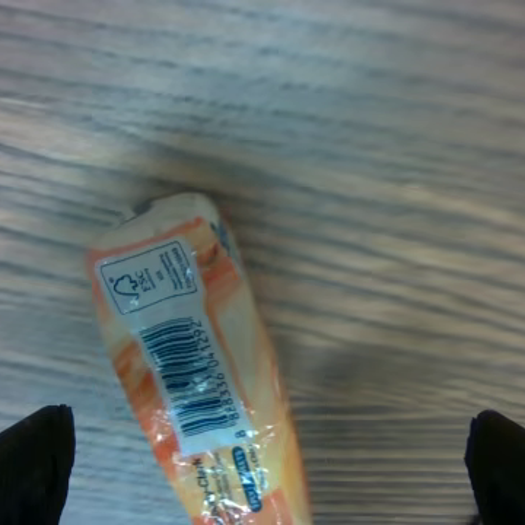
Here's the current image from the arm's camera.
1. Which way, right or left, should you tell someone standing in front of the camera and facing it to turn so the long orange pasta packet at [183, 328] is straight ahead?
right
2. Which has less clearance from the photo's bottom edge, the long orange pasta packet at [183, 328] or the black-and-white barcode?
the black-and-white barcode
